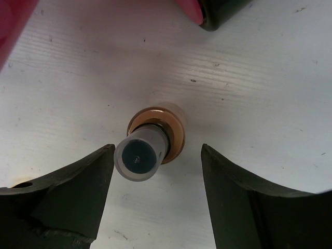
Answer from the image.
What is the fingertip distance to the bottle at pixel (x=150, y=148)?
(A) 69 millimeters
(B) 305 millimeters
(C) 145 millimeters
(A)
